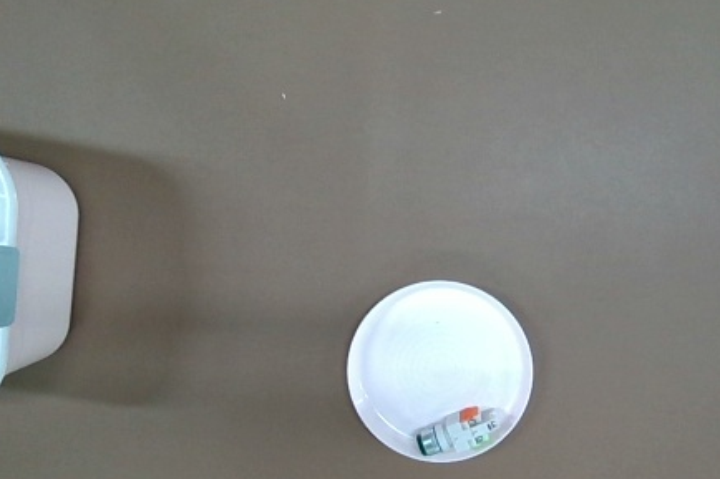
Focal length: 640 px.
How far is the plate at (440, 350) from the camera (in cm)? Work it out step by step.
Actual span ≈ 18.5 cm
Opposite edges: (347, 371), (531, 371)
Apparent span = 531 - 347 = 184 px
Distance = focal length · actual span / apparent span = 640 · 18.5 / 184 = 64.3 cm
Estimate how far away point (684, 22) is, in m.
0.603
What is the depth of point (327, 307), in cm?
65.1
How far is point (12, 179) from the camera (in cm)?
52.5
